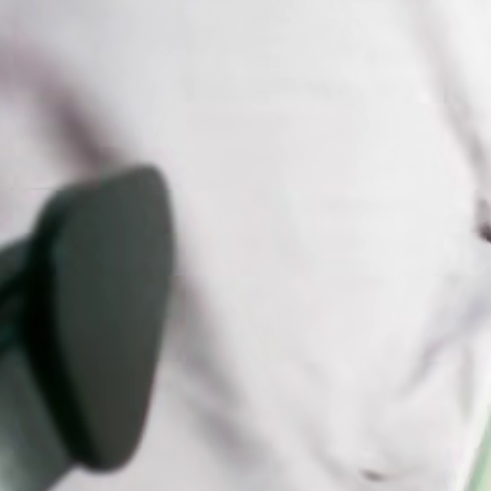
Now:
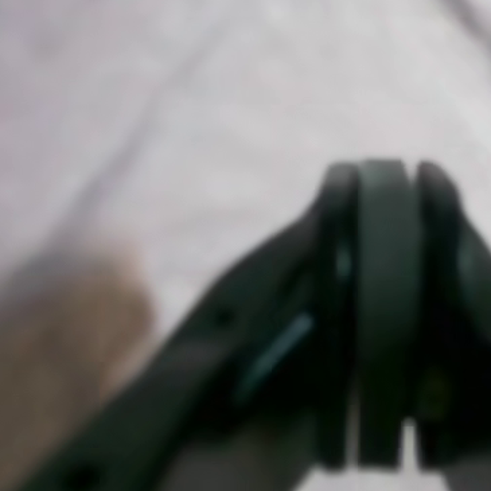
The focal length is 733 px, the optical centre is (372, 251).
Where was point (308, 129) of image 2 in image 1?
out of view
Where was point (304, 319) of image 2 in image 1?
on the gripper
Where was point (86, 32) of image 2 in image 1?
out of view
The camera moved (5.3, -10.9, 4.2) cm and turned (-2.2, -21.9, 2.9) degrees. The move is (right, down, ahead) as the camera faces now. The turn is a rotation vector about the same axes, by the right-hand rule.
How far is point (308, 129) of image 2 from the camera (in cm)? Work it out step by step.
Match in image 1: out of view, so can't triangulate
Depth by eye ≈ 17.6 cm
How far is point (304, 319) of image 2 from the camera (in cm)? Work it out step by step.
Match in image 1: it moves with the camera, so can't triangulate
Depth by eye ≈ 9.1 cm
